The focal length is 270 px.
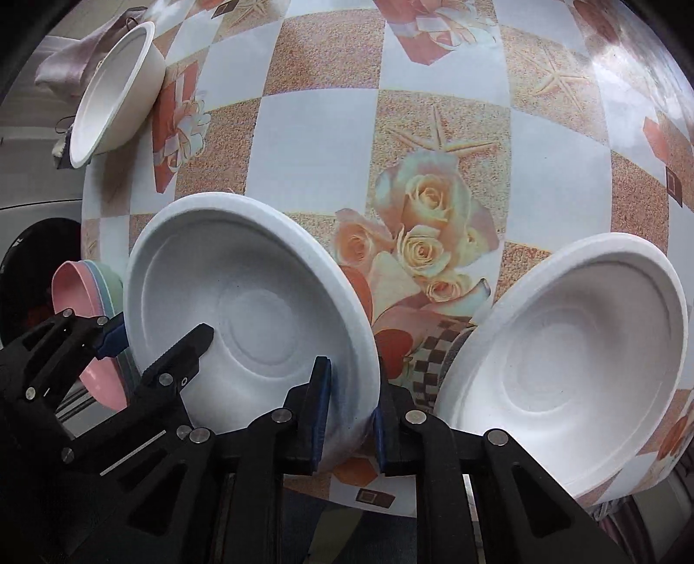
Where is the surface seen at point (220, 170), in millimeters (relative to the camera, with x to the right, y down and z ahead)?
(-84, -81, 146)

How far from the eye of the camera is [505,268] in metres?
0.122

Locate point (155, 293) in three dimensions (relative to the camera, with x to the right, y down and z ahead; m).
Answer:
(-0.114, -0.001, 0.128)

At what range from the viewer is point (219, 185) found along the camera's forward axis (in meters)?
0.148

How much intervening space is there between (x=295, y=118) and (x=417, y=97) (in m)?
0.071

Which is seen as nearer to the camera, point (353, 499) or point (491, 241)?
point (491, 241)

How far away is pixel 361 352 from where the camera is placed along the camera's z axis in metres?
0.100

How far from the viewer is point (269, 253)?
12.7 cm

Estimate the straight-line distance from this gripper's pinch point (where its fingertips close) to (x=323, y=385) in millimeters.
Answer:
29

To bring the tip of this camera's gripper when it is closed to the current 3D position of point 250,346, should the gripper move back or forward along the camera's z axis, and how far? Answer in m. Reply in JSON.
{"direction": "forward", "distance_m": 0.032}

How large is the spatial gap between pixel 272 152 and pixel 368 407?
0.145 metres

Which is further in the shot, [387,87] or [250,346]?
[250,346]

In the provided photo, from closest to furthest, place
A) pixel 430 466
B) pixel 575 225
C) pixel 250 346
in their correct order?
pixel 430 466 < pixel 575 225 < pixel 250 346

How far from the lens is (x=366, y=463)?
6.14 inches

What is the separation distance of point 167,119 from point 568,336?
327 millimetres

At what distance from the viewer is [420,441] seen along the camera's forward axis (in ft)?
0.229

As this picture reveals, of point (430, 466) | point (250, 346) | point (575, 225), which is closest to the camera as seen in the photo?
point (430, 466)

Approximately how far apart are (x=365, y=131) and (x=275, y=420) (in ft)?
0.458

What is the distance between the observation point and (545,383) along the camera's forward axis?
0.389ft

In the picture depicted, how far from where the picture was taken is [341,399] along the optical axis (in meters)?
0.111

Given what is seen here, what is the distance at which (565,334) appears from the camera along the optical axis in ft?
0.368

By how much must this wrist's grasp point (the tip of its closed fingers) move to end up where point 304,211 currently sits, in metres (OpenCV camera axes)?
(-0.026, -0.083, 0.011)

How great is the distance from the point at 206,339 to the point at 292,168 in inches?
4.25

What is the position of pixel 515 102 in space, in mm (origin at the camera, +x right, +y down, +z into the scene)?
(92, -107, 97)

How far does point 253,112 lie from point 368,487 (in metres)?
0.272

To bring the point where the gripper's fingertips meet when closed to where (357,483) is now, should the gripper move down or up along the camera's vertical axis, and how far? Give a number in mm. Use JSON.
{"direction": "down", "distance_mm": 103}
